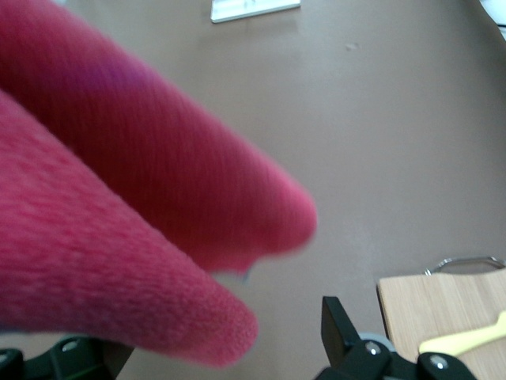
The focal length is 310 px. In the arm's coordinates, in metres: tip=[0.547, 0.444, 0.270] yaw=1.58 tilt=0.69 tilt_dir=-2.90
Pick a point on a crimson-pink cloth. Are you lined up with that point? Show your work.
Crimson-pink cloth: at (132, 195)
Going straight down, the gripper lands at: (234, 302)
Offset right in the image: about -0.029 m
Offset up in the image: about 0.032 m
Image right, in the arm's axes = (cos(yaw), sin(yaw)) = (cos(1.58), sin(1.58)) = (-0.009, 1.000)
Image up, in the arm's axes = (-sin(yaw), cos(yaw)) = (-1.000, -0.009)
Move = offset right * image right + offset up * image up = -0.029 * (-0.009, 1.000) + 0.032 * (-1.000, -0.009) = (-0.032, -0.029) m
Target = tip + move = (0.547, 0.444) + (-0.032, -0.029) = (0.515, 0.415) m
Length of the move = sqrt((-0.032)^2 + (-0.029)^2) = 0.043 m
Lined up (within 0.02 m)? 0.043 >= 0.02, so no
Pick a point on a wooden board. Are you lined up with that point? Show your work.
Wooden board: at (424, 308)
Going straight down, the gripper lands at: (234, 302)
Offset right in the image: about 0.174 m
Offset up in the image: about 0.033 m
Image right, in the arm's axes = (cos(yaw), sin(yaw)) = (cos(1.58), sin(1.58)) = (-0.009, 1.000)
Image up, in the arm's axes = (-sin(yaw), cos(yaw)) = (-1.000, -0.009)
Move = offset right * image right + offset up * image up = 0.174 * (-0.009, 1.000) + 0.033 * (-1.000, -0.009) = (-0.035, 0.174) m
Target = tip + move = (0.547, 0.444) + (-0.035, 0.174) = (0.512, 0.618) m
Length of the move = sqrt((-0.035)^2 + 0.174^2) = 0.177 m
Lined up (within 0.02 m)? 0.177 >= 0.02, so no
